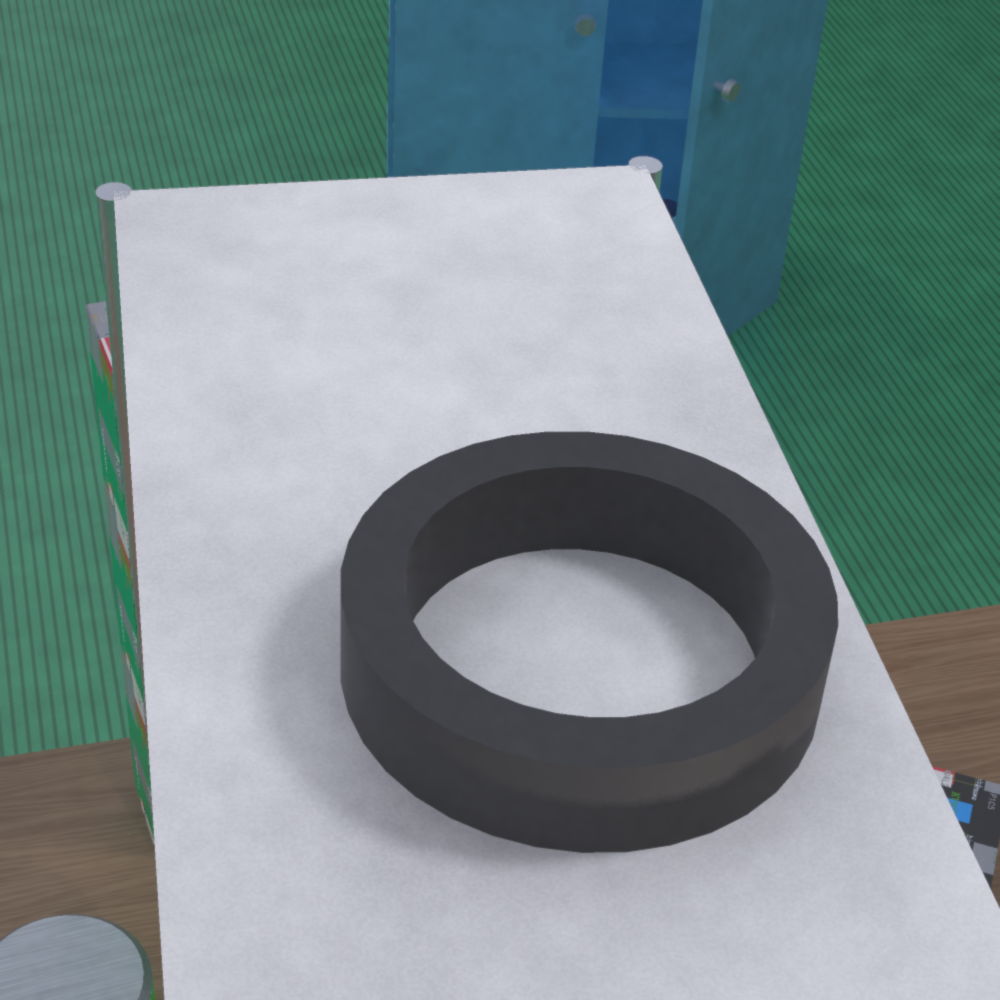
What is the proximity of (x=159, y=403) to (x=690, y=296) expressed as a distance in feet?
0.482

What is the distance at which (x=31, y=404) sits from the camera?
2.502 metres

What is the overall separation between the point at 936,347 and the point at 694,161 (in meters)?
0.524

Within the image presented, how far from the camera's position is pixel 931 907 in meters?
0.365

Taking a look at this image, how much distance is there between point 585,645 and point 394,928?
0.281 feet

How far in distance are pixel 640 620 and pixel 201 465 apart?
0.368ft

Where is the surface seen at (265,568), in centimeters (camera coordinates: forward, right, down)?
(43.0, -5.2, 1.5)

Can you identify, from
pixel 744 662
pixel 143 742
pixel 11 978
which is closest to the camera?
pixel 744 662

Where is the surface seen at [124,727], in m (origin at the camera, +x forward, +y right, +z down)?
(2.073, -0.402, 0.244)

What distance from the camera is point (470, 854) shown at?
14.55 inches

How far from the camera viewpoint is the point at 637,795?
36.2 cm

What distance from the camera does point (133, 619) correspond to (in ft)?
2.968

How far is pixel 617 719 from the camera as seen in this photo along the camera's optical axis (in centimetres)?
36.6

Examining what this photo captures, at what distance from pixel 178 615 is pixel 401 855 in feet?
0.268

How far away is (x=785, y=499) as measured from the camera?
45.8 centimetres

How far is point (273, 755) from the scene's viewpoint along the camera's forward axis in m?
0.387

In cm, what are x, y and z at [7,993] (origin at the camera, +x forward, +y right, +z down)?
(89.7, -22.8, 22.9)

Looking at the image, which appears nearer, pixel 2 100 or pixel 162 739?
pixel 162 739

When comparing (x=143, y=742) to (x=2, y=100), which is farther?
(x=2, y=100)

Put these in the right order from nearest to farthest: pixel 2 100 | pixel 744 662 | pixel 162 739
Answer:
pixel 162 739
pixel 744 662
pixel 2 100

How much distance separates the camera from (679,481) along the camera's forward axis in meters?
0.422

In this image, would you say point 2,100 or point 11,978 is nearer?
point 11,978

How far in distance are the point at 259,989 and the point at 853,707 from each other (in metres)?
0.139
